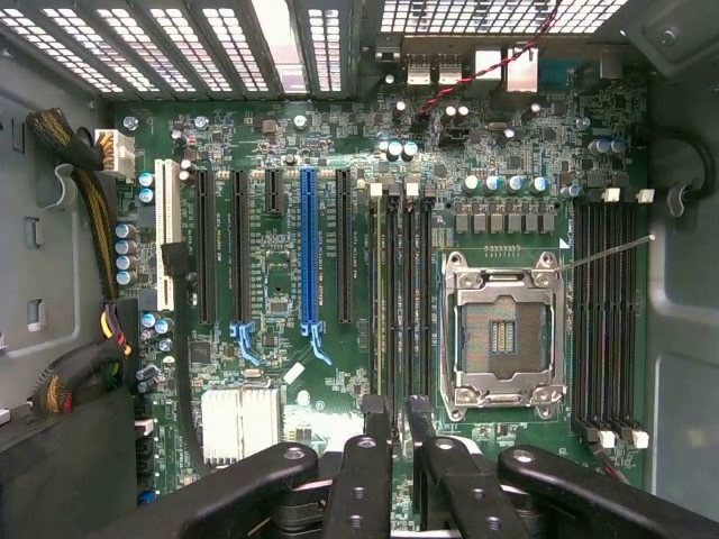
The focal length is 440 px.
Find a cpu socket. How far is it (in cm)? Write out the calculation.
Location: (502, 313)
Edge pixels: (501, 268), (502, 407)
Apparent size = √((502 − 501)² + (407 − 268)²) = 139 px
True size ≈ 8.4 cm
Distance = focal length × true size ÷ apparent size = 440 × 8.4 ÷ 139 = 26.6 cm
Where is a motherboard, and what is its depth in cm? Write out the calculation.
Location: (380, 246)
Edge pixels: (141, 328), (645, 280)
Apparent size = √((645 − 141)² + (328 − 280)²) = 506 px
True size ≈ 30.7 cm
Distance = focal length × true size ÷ apparent size = 440 × 30.7 ÷ 506 = 26.7 cm
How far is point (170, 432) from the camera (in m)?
0.267
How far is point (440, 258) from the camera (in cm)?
26.6
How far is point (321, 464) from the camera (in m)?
0.103
